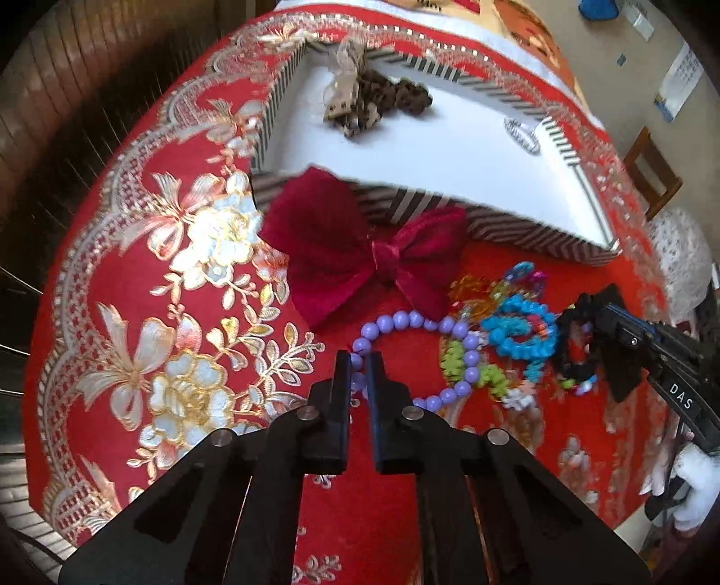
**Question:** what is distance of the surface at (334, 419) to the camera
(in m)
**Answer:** 0.080 m.

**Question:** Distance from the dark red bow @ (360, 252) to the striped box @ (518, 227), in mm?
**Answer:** 113 mm.

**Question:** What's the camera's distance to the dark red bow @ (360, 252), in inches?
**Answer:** 5.4 in.

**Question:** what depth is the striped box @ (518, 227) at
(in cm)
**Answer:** 16.1 cm.

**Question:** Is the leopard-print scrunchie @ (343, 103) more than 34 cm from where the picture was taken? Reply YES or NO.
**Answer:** NO.

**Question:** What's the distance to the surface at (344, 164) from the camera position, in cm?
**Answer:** 18.1 cm.

